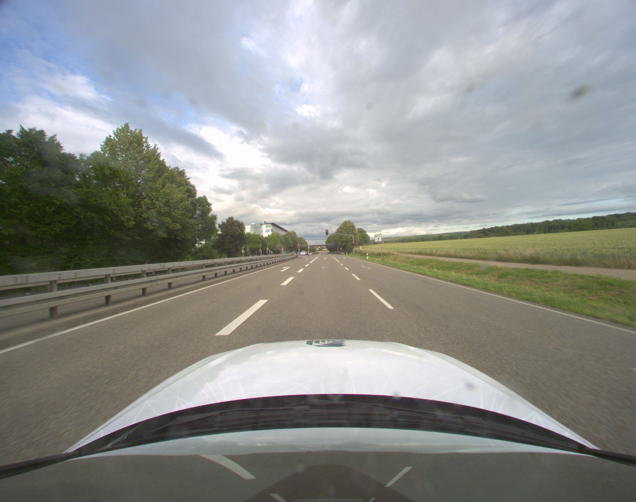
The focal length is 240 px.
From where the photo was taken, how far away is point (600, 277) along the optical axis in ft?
29.3

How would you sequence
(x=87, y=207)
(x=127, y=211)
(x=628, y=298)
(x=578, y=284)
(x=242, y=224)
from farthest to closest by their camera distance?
(x=242, y=224), (x=127, y=211), (x=87, y=207), (x=578, y=284), (x=628, y=298)

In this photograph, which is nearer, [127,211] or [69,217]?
[69,217]

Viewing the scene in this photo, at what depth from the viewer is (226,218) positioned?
4742 centimetres

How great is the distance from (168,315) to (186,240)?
26.0m

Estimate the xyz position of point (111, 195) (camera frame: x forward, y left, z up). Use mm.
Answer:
(19413, 17245, 4316)

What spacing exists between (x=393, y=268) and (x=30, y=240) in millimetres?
25137

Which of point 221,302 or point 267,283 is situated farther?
point 267,283

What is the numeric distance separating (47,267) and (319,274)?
1836 cm

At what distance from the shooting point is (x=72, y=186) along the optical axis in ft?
52.6

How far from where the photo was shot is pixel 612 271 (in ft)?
35.4

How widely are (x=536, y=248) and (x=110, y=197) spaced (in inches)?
1344

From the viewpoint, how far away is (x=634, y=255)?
11.5 m

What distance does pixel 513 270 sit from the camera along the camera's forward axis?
12.7 m

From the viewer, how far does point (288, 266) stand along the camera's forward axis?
23.7 metres

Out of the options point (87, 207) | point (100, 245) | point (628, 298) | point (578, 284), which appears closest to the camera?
point (628, 298)

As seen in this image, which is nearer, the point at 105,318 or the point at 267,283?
the point at 105,318

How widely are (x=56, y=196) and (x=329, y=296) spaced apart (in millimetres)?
19003

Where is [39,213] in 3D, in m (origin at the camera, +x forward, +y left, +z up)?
(16.75, 19.93, 2.54)

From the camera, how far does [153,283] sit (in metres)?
8.04

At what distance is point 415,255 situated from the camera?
33129 millimetres

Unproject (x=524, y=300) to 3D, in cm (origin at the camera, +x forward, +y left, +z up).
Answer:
(662, -562, -141)

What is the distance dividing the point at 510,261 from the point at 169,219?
1140 inches
